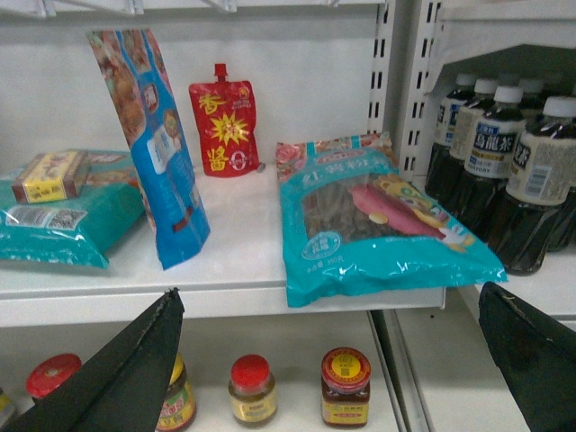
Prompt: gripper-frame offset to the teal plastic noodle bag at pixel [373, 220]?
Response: 75 mm right, then 121 mm down, then 256 mm forward

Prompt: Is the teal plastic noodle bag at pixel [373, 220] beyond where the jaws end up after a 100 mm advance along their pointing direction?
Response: yes

